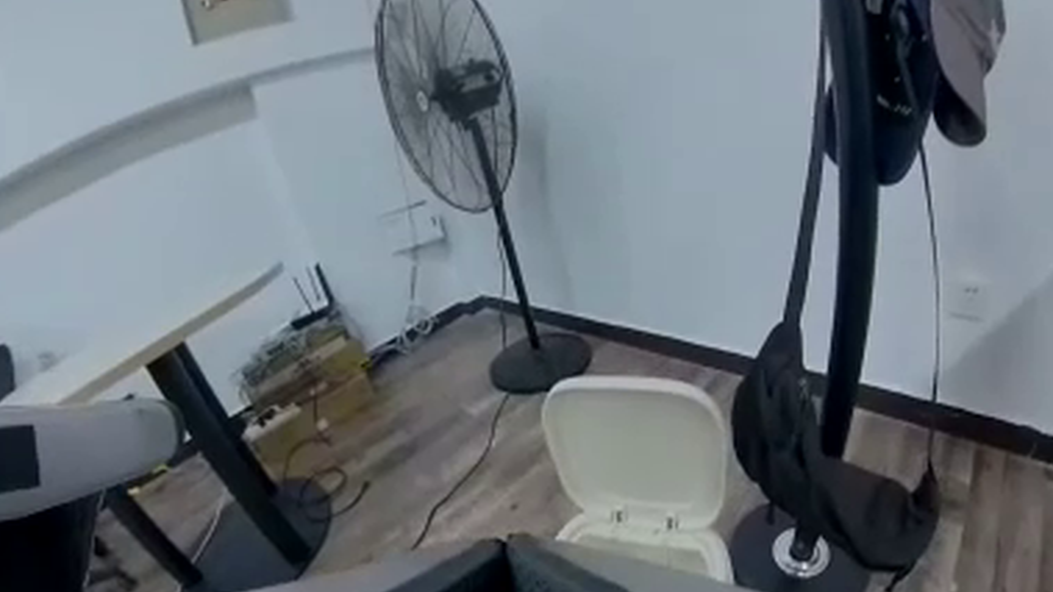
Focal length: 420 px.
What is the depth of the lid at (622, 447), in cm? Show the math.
Actual size ≈ 18.8 cm
Opposite edges: (548, 440), (725, 458)
Apparent size = √((725 - 548)² + (458 - 440)²) = 178 px
Distance = focal length · actual size / apparent size = 420 · 18.8 / 178 = 44.4 cm
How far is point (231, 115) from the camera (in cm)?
162.7
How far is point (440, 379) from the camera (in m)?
1.870
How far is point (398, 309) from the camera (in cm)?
225.3
